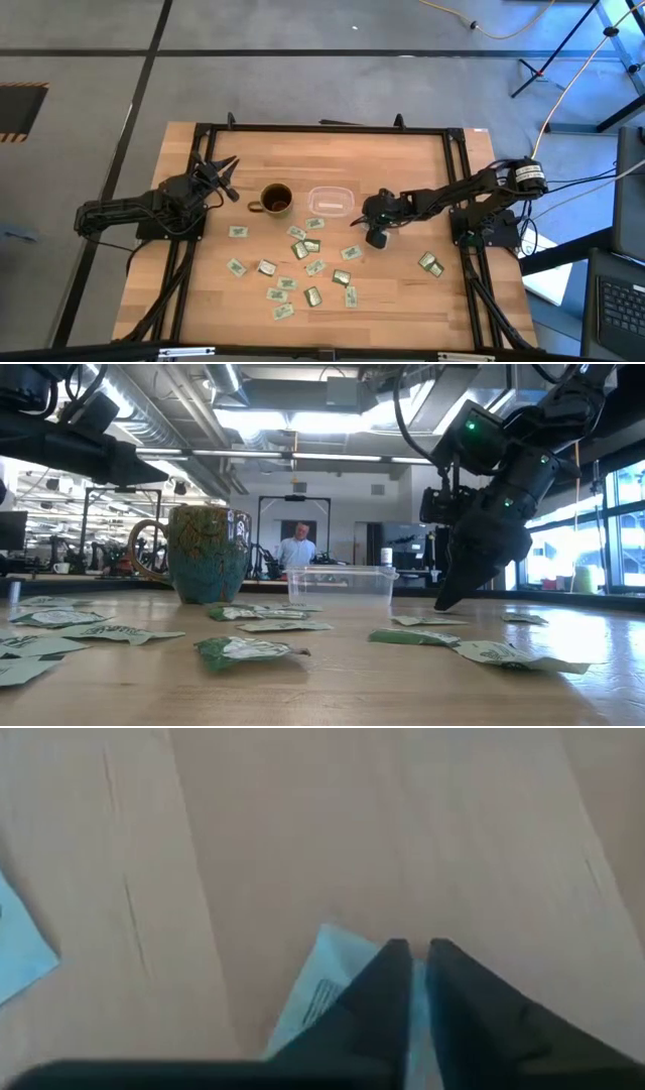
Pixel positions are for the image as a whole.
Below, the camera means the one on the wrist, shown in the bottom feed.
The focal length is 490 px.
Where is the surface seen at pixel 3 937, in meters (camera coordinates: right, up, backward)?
(-0.073, -0.006, -0.121)

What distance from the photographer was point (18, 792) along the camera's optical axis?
0.126 m

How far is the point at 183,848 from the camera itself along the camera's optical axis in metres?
0.117

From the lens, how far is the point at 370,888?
0.357 feet

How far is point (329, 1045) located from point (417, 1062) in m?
0.047

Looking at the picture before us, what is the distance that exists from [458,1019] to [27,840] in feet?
0.358

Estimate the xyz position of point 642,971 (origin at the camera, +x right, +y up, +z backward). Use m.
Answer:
(0.068, -0.013, -0.097)

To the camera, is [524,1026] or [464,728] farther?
[464,728]

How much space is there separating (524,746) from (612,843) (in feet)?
0.099

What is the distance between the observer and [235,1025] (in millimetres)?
109

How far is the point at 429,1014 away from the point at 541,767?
0.203 feet

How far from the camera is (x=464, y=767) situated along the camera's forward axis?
0.109 meters

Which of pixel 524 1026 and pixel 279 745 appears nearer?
pixel 524 1026

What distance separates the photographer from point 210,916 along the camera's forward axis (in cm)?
11.4

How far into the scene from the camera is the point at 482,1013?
7.0cm

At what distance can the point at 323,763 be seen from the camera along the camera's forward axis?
0.377ft
